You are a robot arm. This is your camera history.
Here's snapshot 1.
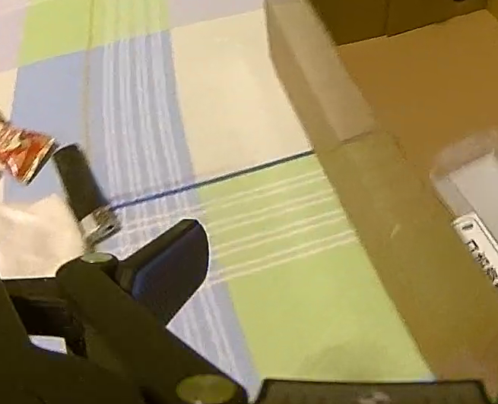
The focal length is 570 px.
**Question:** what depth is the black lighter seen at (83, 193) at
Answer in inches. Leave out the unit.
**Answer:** 15.5

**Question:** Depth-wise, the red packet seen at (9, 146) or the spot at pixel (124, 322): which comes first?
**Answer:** spot at pixel (124, 322)

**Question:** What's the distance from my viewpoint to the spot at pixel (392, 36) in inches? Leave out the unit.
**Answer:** 18.3

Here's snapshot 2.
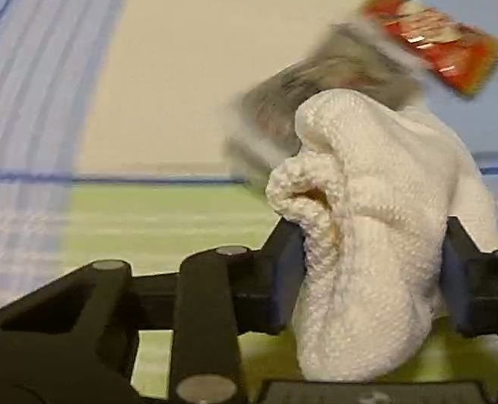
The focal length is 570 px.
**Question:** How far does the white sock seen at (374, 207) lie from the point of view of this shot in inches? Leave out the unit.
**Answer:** 4.9

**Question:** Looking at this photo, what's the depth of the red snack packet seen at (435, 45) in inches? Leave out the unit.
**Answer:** 9.6

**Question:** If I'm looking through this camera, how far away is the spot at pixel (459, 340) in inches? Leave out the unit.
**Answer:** 7.0

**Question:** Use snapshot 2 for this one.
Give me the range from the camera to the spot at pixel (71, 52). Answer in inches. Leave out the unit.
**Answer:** 10.5

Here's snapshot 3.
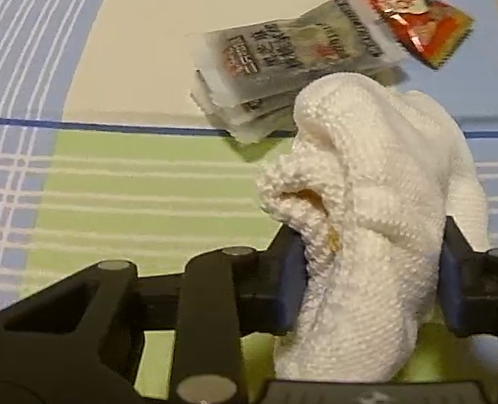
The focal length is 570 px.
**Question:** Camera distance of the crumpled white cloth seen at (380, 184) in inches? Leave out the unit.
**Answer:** 4.9

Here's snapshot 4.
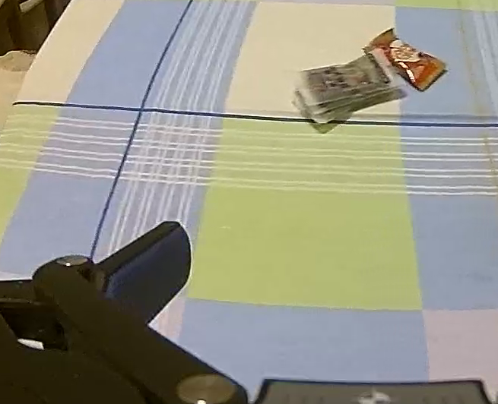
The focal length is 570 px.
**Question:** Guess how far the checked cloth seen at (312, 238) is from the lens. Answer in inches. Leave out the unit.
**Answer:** 15.6

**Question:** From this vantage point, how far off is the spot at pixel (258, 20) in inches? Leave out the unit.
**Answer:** 22.2

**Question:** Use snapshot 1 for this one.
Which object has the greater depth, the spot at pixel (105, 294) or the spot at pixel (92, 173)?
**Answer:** spot at pixel (92, 173)

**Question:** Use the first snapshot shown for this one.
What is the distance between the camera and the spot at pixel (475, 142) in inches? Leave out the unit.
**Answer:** 15.3

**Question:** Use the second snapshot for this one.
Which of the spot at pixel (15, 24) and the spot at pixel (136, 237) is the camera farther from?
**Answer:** spot at pixel (15, 24)

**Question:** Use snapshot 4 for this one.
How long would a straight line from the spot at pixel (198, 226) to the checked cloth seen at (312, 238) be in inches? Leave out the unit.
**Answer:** 3.2

